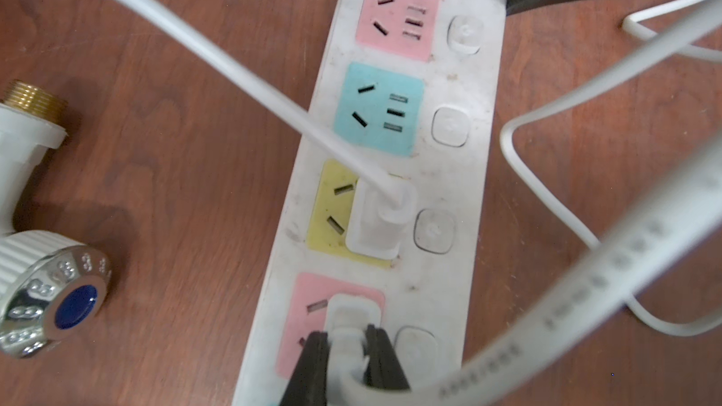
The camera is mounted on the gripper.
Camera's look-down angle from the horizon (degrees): 81
